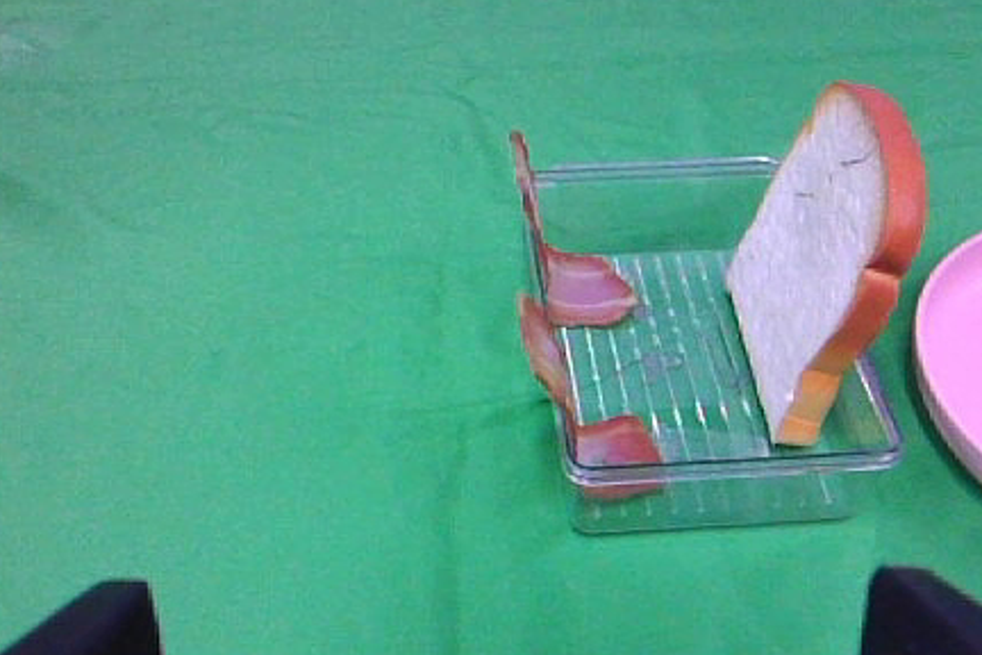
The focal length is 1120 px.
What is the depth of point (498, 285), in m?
0.565
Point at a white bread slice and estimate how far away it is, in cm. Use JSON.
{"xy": [826, 249], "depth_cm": 45.9}
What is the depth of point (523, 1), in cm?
76.0
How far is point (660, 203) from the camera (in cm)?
57.3
